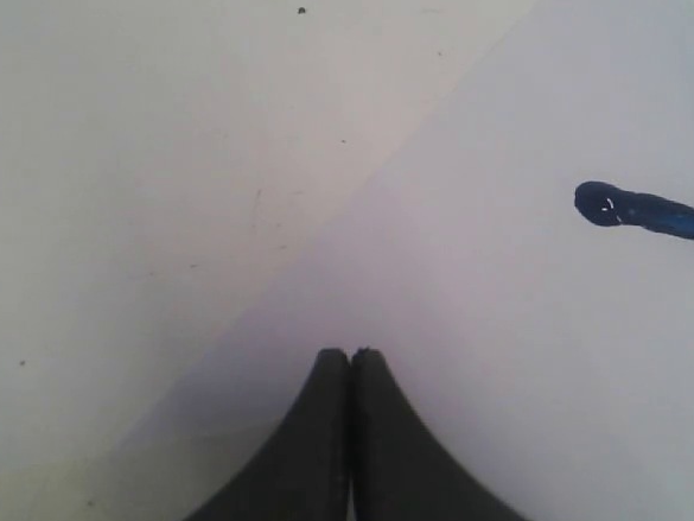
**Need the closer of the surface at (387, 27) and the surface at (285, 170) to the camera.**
surface at (285, 170)

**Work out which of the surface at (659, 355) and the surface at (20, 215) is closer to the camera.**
surface at (20, 215)

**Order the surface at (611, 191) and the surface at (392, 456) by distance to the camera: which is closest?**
surface at (392, 456)

